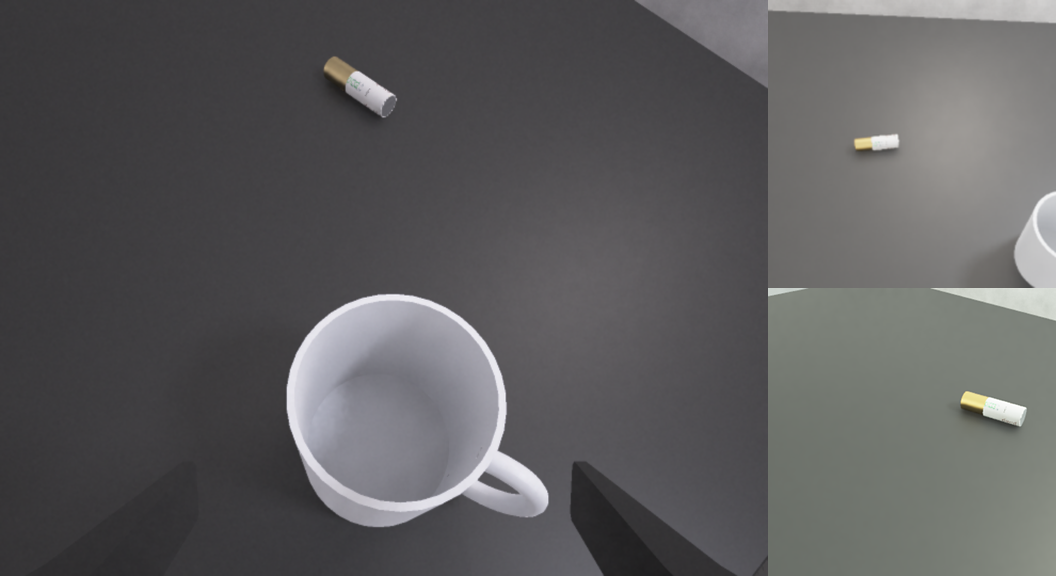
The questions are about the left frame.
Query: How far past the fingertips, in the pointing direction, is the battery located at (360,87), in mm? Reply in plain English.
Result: Along where the gripper points, the separation between its tips and the battery located at (360,87) is 313 millimetres.
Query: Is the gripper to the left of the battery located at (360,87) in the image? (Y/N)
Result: N.
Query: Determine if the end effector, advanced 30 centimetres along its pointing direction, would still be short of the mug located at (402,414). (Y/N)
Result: N.
